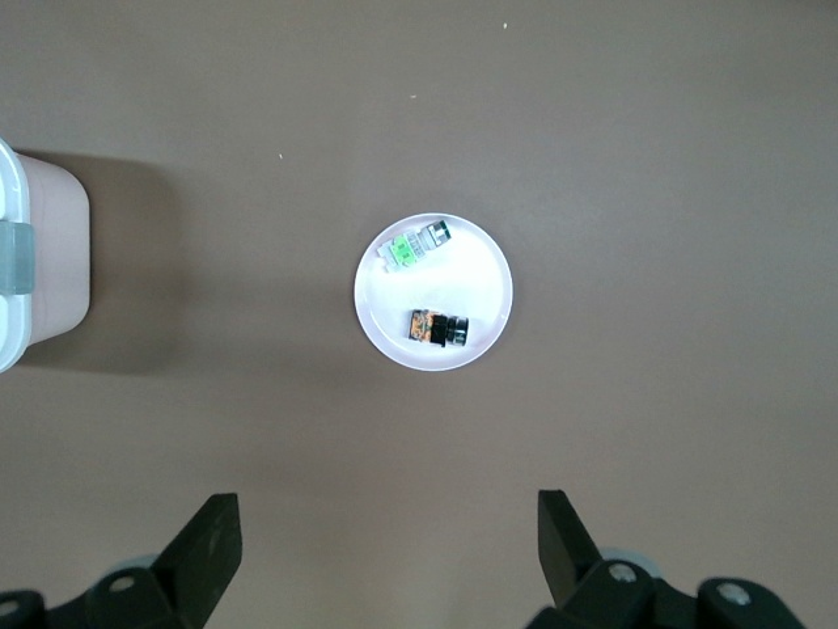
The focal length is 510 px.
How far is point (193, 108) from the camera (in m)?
0.58
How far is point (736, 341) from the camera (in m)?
0.61
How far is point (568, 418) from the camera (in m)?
0.63
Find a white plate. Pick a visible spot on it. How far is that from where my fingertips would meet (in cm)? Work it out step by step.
Where the fingertips would meet: at (388, 501), depth ~ 16.4 cm
White plate: at (464, 278), depth ~ 60.3 cm
Forward = object depth - fingertip depth = 60.3 - 16.4 = 43.9 cm
Right of the fingertips ~ 6.1 cm
Down from the fingertips ~ -10.5 cm
Straight-line distance = sqrt(forward**2 + right**2 + down**2) = sqrt(43.9**2 + 6.1**2 + (-10.5)**2) = 45.5 cm
